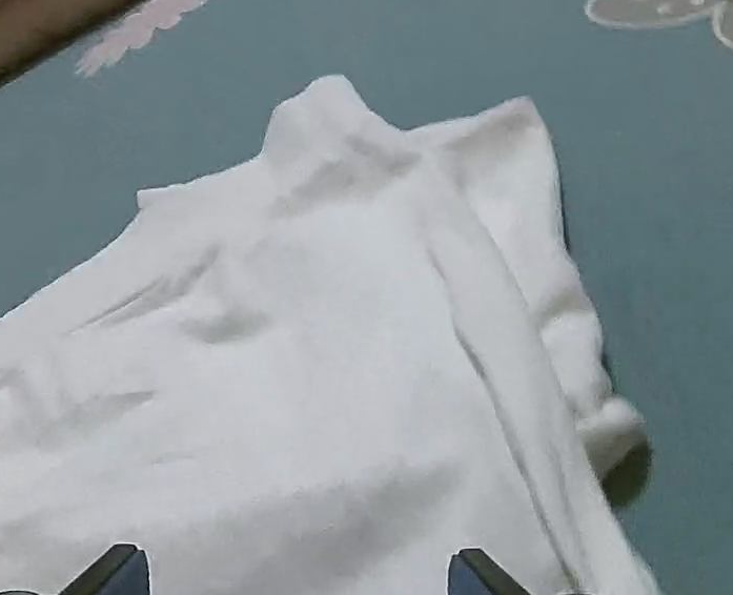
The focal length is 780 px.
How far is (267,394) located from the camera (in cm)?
21.7

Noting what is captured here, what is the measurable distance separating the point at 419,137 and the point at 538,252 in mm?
85

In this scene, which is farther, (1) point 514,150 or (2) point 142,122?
(2) point 142,122

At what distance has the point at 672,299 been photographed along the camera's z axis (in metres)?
0.212

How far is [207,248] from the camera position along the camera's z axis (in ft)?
0.916

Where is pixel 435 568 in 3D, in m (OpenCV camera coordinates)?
(0.016, 0.060, 0.167)

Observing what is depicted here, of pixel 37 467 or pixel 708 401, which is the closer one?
pixel 708 401

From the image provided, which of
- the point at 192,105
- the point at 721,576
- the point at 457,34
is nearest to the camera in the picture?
the point at 721,576

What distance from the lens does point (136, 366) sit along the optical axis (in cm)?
25.1

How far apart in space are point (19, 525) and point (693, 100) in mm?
272

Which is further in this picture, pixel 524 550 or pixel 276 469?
pixel 276 469

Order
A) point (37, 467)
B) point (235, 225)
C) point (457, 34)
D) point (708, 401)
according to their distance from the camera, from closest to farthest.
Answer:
point (708, 401) < point (37, 467) < point (235, 225) < point (457, 34)

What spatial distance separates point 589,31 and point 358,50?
4.83 inches

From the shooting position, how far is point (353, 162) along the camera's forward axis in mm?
266

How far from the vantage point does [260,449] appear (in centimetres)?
20.3

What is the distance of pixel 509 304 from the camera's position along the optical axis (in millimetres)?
194

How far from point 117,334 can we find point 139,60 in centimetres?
33.1

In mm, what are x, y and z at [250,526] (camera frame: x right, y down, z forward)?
(-28, 56, 185)

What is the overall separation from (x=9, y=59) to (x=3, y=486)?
1.936ft

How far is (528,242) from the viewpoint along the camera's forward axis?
22.1 centimetres

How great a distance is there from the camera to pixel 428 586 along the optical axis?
0.166 meters

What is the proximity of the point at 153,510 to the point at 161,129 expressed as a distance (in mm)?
279

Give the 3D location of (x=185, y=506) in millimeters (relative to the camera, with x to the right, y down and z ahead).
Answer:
(-47, 55, 197)
